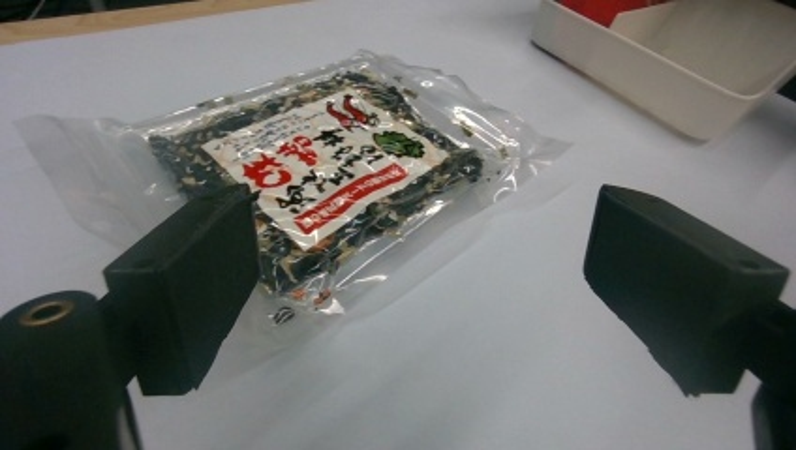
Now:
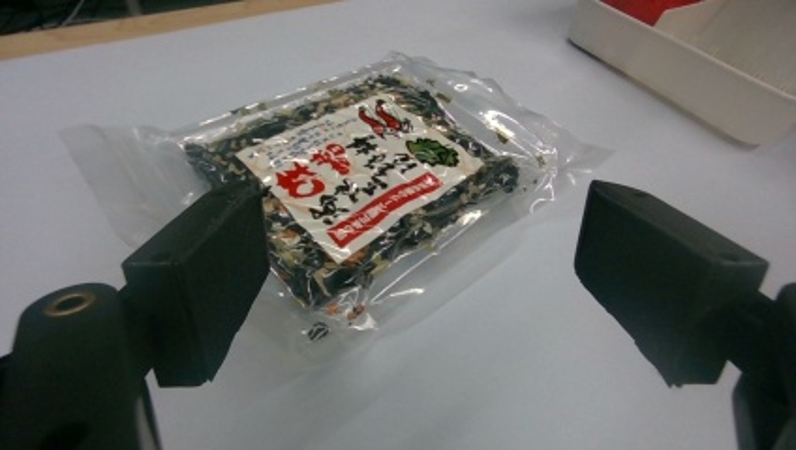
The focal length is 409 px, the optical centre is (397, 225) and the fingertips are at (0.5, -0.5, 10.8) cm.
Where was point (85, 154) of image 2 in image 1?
[43, 145]
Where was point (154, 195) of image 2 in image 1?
[116, 186]
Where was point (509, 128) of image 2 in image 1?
[474, 122]
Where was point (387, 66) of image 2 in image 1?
[355, 63]
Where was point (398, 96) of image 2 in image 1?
[366, 92]
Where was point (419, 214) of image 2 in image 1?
[385, 203]
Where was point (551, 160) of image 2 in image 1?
[513, 152]
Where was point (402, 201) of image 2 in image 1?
[368, 190]
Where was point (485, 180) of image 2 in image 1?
[449, 171]
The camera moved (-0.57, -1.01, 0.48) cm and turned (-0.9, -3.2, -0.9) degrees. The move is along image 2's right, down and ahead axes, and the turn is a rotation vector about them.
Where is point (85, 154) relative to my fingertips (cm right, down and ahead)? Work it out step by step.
Same point in image 1: (43, 145)
Lens distortion: small
Without the rotation = (43, 145) rotated by (0.9, 3.2, 0.9) degrees = (81, 137)
Shift in y = 137 - 154 = -17 px
Pixels from centre = 137 - 225 = -88 px
Depth = (focal length · move down - pixels from centre · move ahead) / shift = (409 · (-1.01) - (-88) · 0.48) / (-17) = (-413.09 - (-42.24)) / (-17) = -370.85 / (-17) = 21.8 cm
Right of the camera ≈ -16.9 cm
Down from the camera ≈ -3.8 cm
From the fingertips = (right, down, depth) - fingertips = (-16.9, -3.8, 21.8) - (0.5, -0.5, 10.8) = (-17.4, -3.3, 11.0) cm
Is that point where the fingertips would close? no
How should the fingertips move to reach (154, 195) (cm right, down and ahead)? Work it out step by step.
Same point in image 1: (116, 186)
Lens distortion: small
Without the rotation = (116, 186) rotated by (0.9, 3.2, 0.9) degrees = (149, 177)
Shift in y = 177 - 195 = -18 px
Pixels from centre = 177 - 225 = -48 px
Depth = (focal length · move down - pixels from centre · move ahead) / shift = (409 · (-1.01) - (-48) · 0.48) / (-18) = (-413.09 - (-23.04)) / (-18) = -390.05 / (-18) = 21.7 cm
Right of the camera = (x - centre x) · depth / focal length = (154 - 397) · 21.7 / 409 = -12.9 cm
Down from the camera = (y - centre y) · depth / focal length = (195 - 225) · 21.7 / 409 = -1.6 cm
From the fingertips = (right, down, depth) - fingertips = (-12.9, -1.6, 21.7) - (0.5, -0.5, 10.8) = (-13.4, -1.1, 10.9) cm
Is that point where the fingertips would close? no
